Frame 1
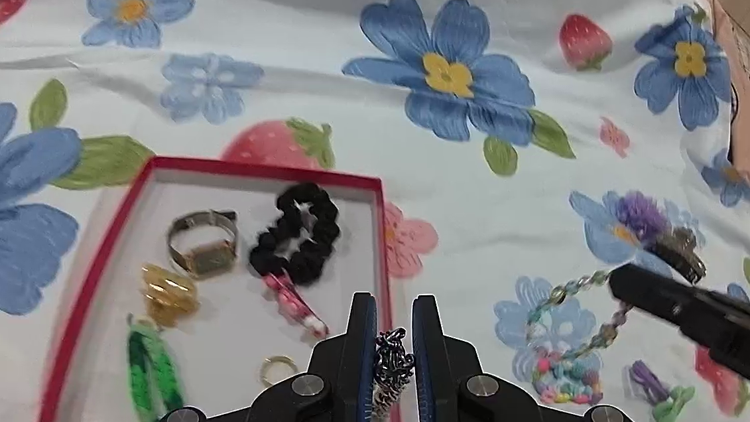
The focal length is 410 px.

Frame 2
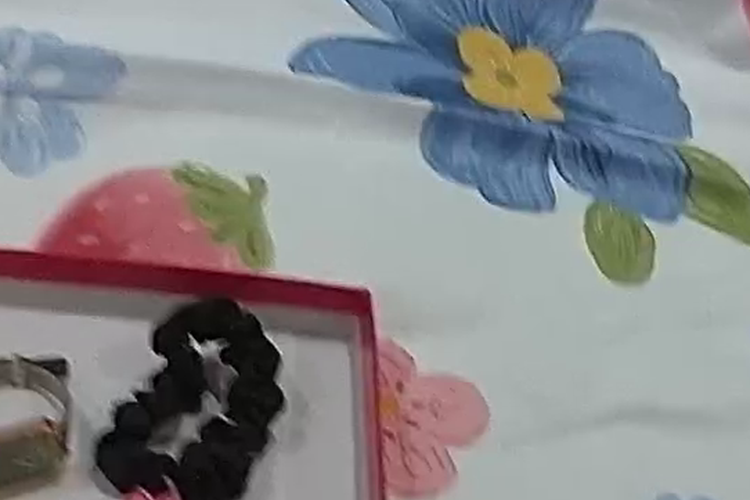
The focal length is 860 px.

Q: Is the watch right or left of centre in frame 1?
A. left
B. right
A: A.
